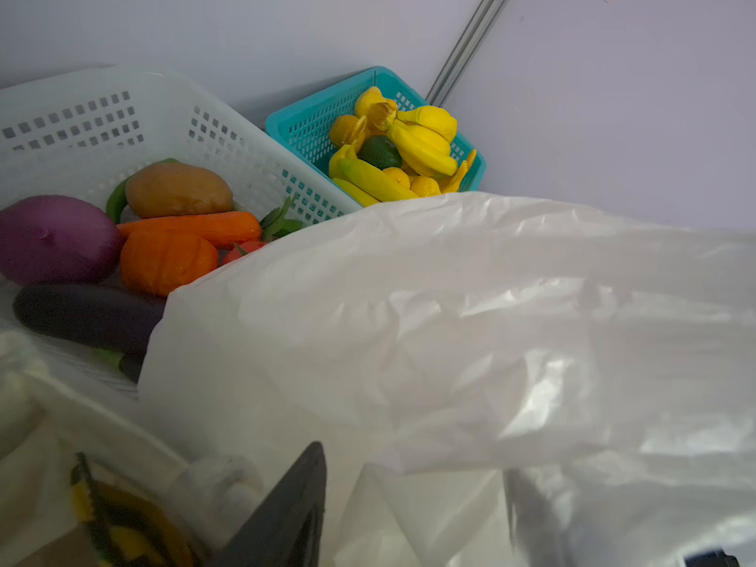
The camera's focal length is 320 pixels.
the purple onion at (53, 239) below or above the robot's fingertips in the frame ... Above
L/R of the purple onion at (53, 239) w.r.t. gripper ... Left
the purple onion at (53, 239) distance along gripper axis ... 171 millimeters
